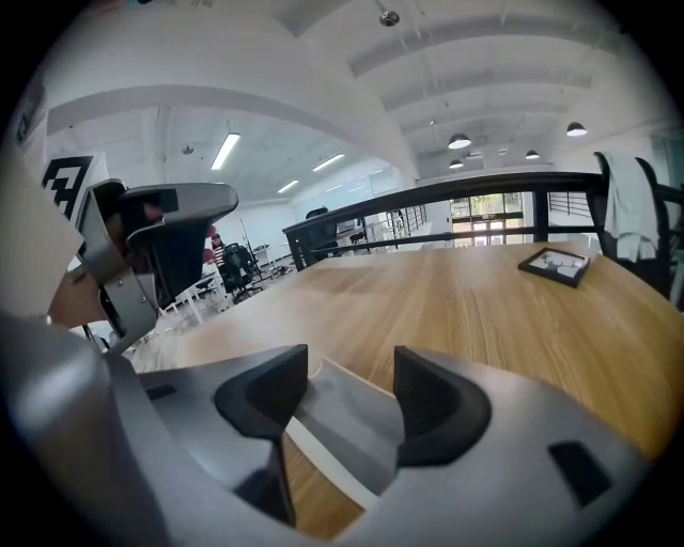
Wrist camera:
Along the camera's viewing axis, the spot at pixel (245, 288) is 303.0 centimetres out.
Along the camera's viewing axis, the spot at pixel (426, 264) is 50.5 centimetres out.
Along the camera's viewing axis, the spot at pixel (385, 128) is 299.0 centimetres out.
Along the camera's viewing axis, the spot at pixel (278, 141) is 340.8 centimetres out.
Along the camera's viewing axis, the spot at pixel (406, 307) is 31.0 centimetres out.
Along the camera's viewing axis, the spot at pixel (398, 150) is 369.8 centimetres out.
